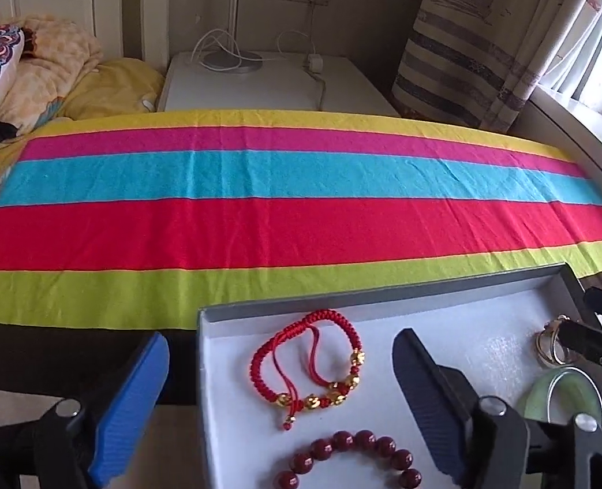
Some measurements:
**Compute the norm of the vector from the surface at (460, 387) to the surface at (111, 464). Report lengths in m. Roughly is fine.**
0.09

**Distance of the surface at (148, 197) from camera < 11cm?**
no

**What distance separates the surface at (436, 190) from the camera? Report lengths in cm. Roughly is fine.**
32

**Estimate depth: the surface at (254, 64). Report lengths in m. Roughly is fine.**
0.80

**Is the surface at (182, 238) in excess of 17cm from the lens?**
yes

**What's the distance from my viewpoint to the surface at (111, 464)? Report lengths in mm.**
61

